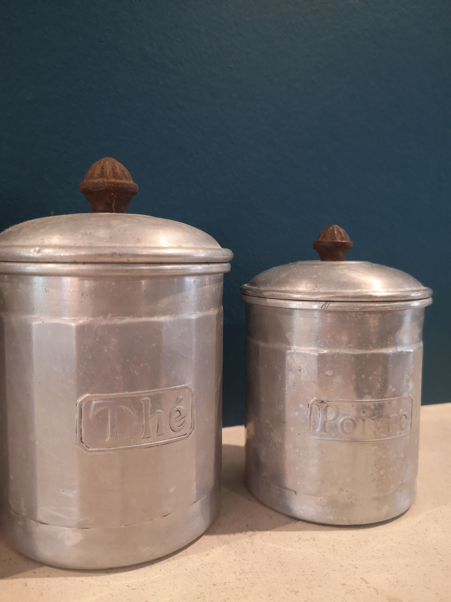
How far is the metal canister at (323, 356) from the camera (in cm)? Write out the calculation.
Endpoints: (335, 224), (335, 524)
Actual span ~ 14.5 cm
Apparent span = 524 - 224 = 300 px
Focal length ~ 470 px
Distance = focal length * actual span / apparent span = 470 * 14.5 / 300 = 22.7 cm
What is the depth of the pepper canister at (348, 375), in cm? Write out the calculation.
Endpoints: (335, 226), (335, 524)
Actual span ~ 14.4 cm
Apparent span = 524 - 226 = 298 px
Distance = focal length * actual span / apparent span = 470 * 14.4 / 298 = 22.7 cm
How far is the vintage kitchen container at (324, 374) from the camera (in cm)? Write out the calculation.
Endpoints: (339, 226), (314, 522)
Actual span ~ 14.4 cm
Apparent span = sqrt((339 - 314)**2 + (522 - 226)**2) = 297 px
Distance = focal length * actual span / apparent span = 470 * 14.4 / 297 = 22.8 cm
